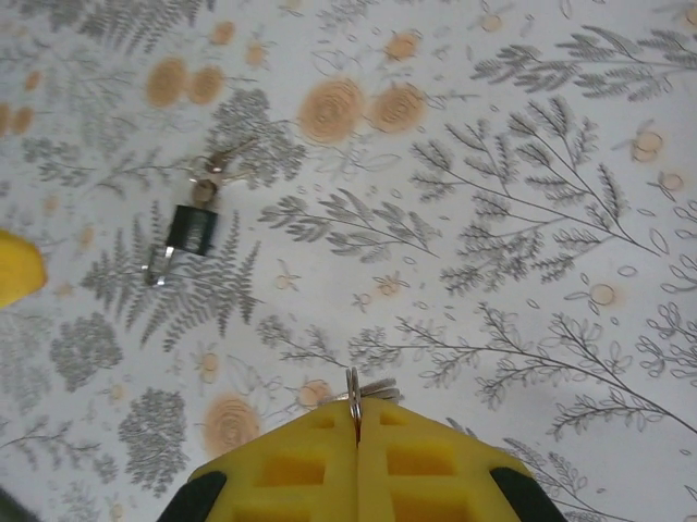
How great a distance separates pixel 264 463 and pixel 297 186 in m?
0.20

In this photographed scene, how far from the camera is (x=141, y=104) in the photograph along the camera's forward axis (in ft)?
1.05

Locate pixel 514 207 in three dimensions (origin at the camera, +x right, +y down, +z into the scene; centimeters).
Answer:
(7.7, -2.5, 20.0)

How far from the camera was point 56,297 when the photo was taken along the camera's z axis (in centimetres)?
32.2

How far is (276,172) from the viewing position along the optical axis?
0.26 metres

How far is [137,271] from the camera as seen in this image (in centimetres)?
29.2

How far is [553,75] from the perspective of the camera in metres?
0.20

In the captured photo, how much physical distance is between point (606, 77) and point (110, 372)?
336mm

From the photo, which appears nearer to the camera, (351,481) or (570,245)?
(351,481)

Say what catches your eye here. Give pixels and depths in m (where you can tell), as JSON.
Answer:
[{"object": "metal key ring", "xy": [354, 388]}, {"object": "silver keys", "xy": [377, 388]}, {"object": "small dark padlock", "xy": [194, 231], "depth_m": 0.263}]

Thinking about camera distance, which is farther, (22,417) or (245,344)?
(22,417)

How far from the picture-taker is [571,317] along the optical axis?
18.3cm

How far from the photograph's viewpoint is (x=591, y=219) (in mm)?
186

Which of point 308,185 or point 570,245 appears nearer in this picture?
point 570,245

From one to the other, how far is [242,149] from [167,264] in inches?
3.59

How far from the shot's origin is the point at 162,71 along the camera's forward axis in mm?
318

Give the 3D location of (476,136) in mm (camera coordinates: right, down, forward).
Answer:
(63, -63, 213)

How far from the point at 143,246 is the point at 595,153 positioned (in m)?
0.28
